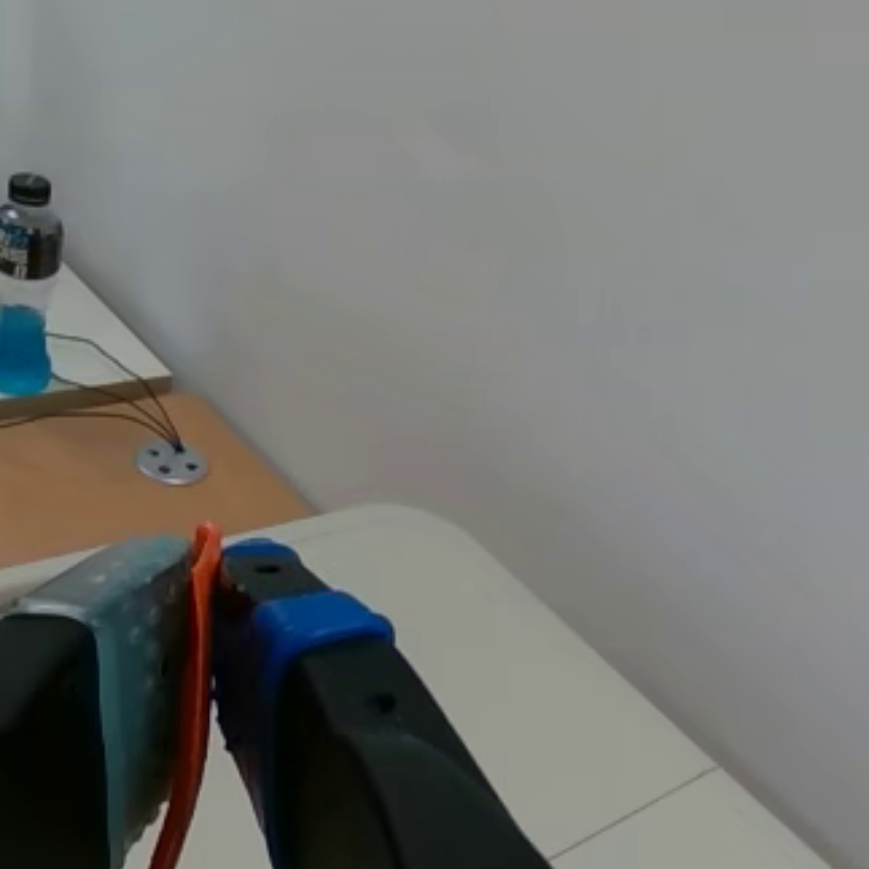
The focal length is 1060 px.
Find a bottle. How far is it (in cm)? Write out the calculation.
Position in the image: (28, 238)
Opposite edges: (19, 394), (29, 177)
Span in pixels = √((29 − 19)² + (394 − 177)²) = 217 px
Physical span ≈ 22.2 cm
Depth = focal length × physical span ÷ span in pixels = 1060 × 22.2 ÷ 217 = 108.4 cm
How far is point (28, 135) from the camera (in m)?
1.374
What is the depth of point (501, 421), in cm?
83.9
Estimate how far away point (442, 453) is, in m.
0.903
